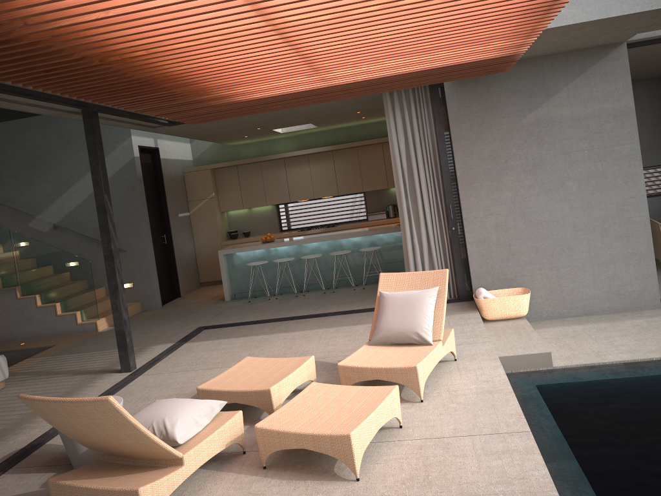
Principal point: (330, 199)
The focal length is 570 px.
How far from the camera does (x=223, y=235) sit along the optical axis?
1239 centimetres

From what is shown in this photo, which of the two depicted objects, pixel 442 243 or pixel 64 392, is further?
pixel 442 243

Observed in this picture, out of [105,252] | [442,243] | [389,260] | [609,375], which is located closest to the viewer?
[609,375]

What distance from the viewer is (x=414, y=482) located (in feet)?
10.6

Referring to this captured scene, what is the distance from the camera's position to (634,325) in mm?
6459

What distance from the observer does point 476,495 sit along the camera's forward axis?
3.03 m

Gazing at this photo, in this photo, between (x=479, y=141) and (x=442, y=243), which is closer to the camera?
(x=479, y=141)

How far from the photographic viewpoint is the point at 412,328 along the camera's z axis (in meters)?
4.96

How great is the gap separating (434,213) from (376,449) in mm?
4373

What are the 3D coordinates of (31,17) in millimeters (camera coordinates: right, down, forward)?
(-1485, -910, 2838)

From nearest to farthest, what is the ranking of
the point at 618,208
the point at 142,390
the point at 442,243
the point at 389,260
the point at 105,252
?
the point at 142,390 → the point at 105,252 → the point at 618,208 → the point at 442,243 → the point at 389,260

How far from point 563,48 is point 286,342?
4.79m

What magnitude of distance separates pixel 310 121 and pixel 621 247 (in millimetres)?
5535

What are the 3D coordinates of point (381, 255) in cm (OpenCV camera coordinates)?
(88, 95, 977)

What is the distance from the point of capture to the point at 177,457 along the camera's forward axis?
3331 mm

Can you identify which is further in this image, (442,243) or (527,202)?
(442,243)

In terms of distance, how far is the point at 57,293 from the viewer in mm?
9093

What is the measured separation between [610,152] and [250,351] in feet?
16.2

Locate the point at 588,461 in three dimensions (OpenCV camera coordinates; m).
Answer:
(1.70, 1.73, 3.77)

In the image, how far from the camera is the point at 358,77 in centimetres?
569

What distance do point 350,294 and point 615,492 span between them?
5.78m

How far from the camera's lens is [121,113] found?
6639 mm

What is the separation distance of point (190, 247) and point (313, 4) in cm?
949
